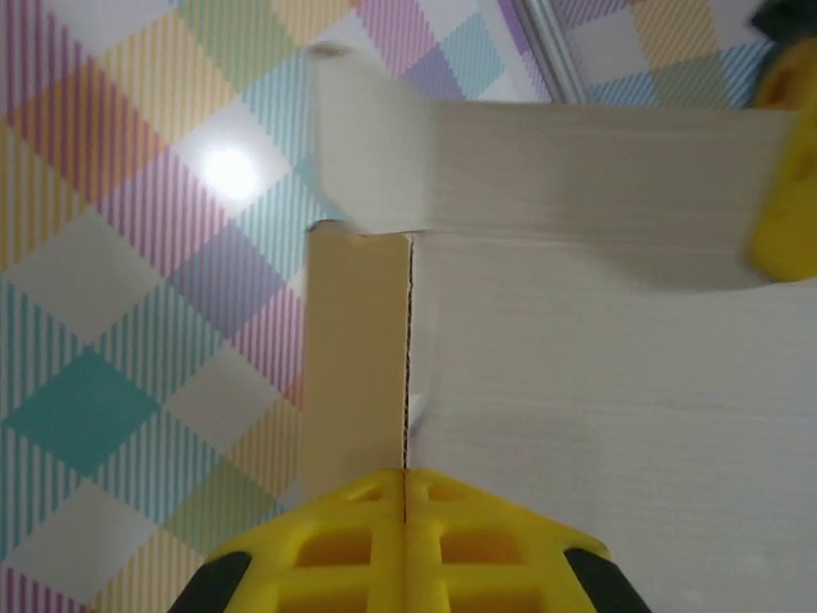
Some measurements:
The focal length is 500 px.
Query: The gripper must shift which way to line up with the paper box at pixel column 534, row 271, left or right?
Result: Right
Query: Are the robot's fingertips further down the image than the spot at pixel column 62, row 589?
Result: No
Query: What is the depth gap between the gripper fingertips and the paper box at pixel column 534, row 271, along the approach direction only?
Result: 6 cm
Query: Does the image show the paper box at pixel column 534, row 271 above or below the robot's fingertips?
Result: Above
